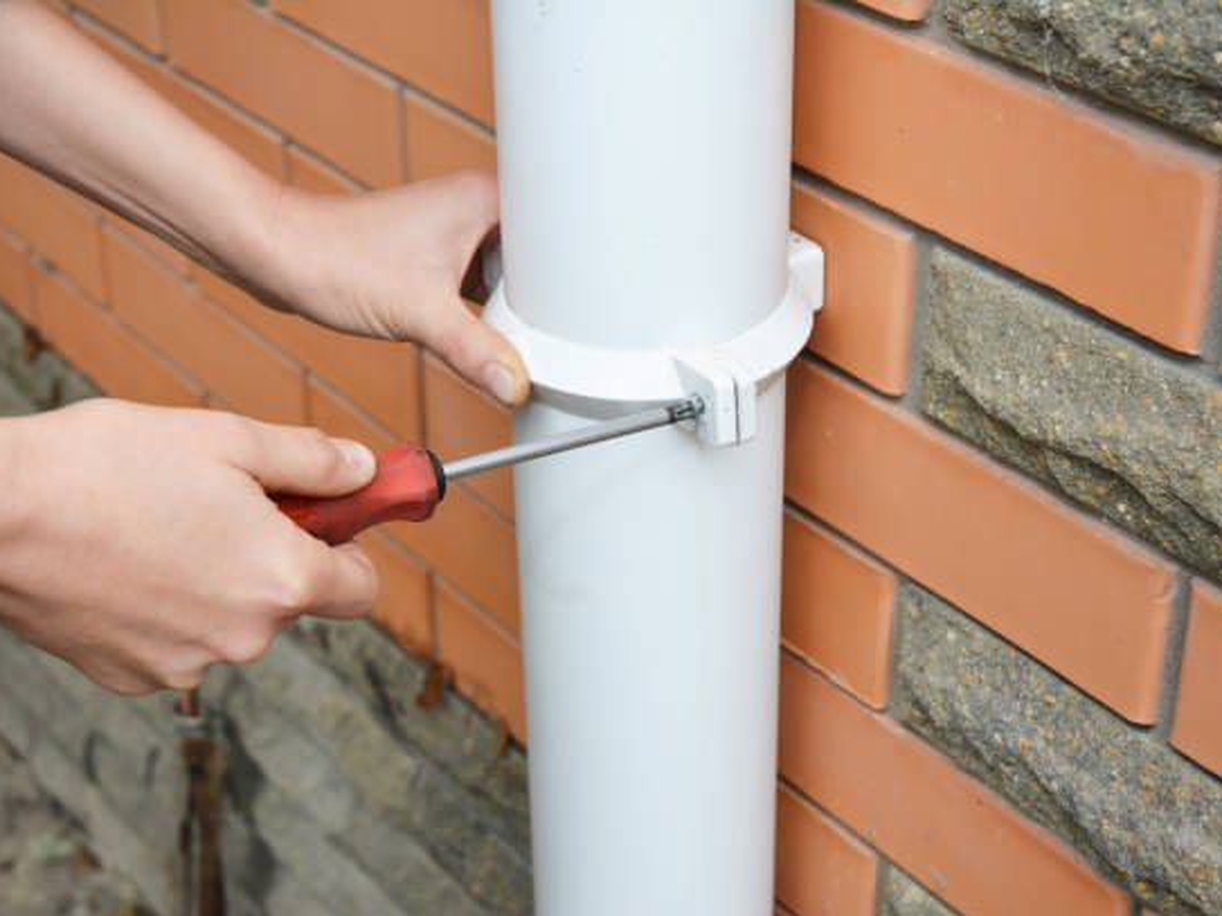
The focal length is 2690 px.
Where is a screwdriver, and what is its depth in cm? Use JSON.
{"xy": [426, 473], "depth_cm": 105.4}
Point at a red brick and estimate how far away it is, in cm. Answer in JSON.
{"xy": [984, 539], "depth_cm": 112.8}
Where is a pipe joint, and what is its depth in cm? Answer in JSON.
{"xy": [674, 372], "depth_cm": 107.9}
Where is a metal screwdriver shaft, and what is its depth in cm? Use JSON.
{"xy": [577, 437], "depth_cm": 104.1}
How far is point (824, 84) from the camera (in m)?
1.123
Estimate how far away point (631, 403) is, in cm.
108.0
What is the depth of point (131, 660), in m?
1.082
